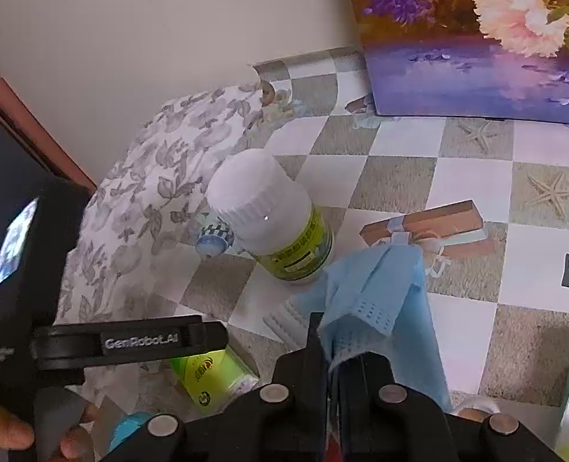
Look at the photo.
1. I'm trying to figure out if the spot at (537, 398) or the spot at (325, 31) is closer to the camera. Which?
Should be the spot at (537, 398).
2. Not the pixel distance, the real one: how far is the spot at (274, 197) from the spot at (71, 423), in centimeters?
About 17.2 centimeters.
3. the spot at (274, 197) vs the spot at (71, 423), which is further away
The spot at (274, 197), by depth.
